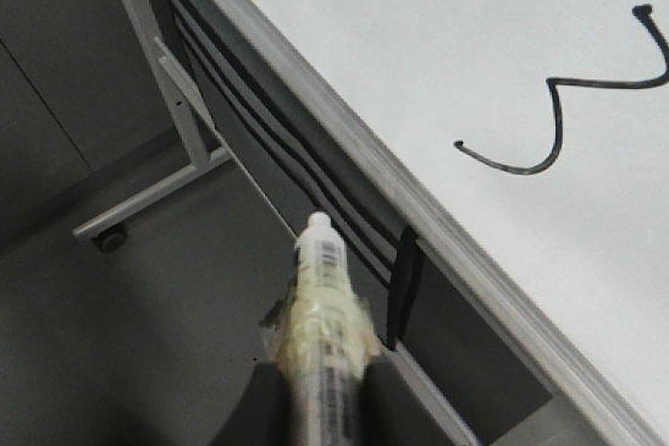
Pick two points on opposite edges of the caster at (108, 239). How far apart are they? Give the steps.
Real size ≈ 6.7 cm
Edges: (98, 247), (126, 228)
Apparent size = √((126 - 98)² + (247 - 228)²) = 34 px
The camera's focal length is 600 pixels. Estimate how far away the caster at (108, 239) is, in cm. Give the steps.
Depth = focal length · real size / apparent size = 600 · 6.7 / 34 = 118.2 cm
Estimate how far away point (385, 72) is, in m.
0.31
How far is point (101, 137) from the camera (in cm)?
112.4
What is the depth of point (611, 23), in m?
0.23
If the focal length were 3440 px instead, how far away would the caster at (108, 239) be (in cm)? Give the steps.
Depth = focal length · real size / apparent size = 3440 · 6.7 / 34 = 677.9 cm
